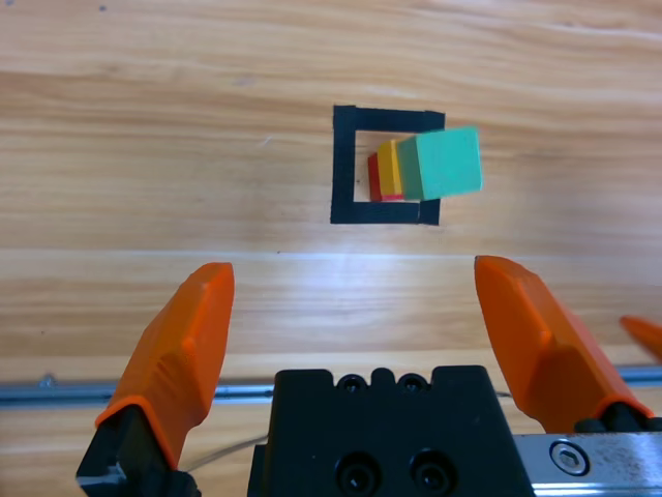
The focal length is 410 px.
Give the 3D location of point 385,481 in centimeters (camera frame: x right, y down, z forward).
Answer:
(0.8, 3.5, 6.1)

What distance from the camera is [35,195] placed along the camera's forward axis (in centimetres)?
32.8

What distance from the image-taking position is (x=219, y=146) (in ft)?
1.13

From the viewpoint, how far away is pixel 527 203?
38.8cm

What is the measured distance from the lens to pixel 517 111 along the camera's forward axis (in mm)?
377

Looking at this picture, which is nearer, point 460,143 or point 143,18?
point 460,143

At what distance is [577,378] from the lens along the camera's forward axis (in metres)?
0.09

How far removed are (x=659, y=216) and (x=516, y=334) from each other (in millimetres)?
417

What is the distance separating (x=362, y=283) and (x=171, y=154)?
0.653 ft

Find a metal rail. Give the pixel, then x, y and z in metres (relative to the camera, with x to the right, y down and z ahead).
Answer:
(62,391), at (-0.229, 0.120, 0.345)

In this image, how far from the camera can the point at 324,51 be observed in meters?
0.35

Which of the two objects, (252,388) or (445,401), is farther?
(252,388)

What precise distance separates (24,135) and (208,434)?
29.5cm

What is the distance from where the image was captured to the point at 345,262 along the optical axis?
1.210 ft

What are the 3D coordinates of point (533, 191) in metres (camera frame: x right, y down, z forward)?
(0.195, -0.058, 0.388)

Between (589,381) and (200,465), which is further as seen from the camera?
(200,465)

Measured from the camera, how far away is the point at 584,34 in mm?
379

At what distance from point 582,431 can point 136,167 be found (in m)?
0.35
